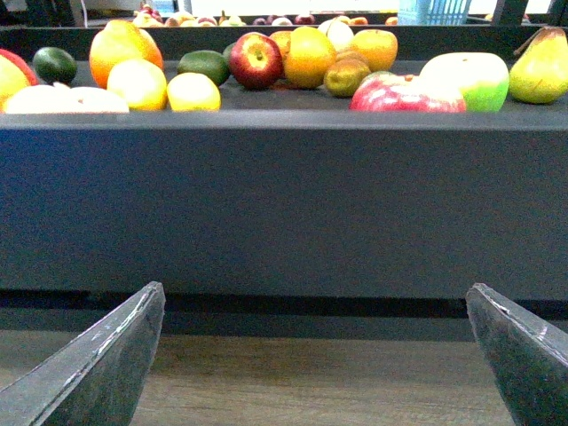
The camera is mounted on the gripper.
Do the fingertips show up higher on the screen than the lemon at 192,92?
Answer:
No.
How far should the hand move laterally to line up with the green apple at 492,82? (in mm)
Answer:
Right 217 mm.
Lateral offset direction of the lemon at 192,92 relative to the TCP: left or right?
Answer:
Left.
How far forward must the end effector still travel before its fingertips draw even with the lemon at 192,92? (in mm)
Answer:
369 mm.
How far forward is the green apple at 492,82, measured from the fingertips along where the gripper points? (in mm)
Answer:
329 mm.
